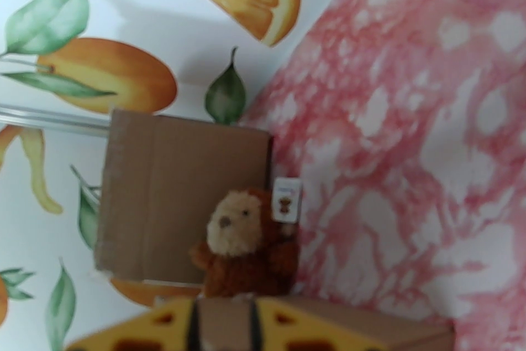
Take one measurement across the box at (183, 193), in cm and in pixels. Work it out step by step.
Actual span ≈ 22.9 cm
Edges: (171, 284), (194, 121)
Span in the image = √((194 − 171)² + (284 − 121)²) = 165 px
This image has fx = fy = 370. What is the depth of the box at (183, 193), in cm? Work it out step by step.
Distance = focal length × actual span ÷ span in the image = 370 × 22.9 ÷ 165 = 51.4 cm
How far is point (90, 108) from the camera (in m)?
0.762
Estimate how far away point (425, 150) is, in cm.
25.1
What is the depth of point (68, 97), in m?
0.717
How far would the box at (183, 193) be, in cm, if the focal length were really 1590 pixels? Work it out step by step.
Distance = focal length × actual span ÷ span in the image = 1590 × 22.9 ÷ 165 = 220.7 cm
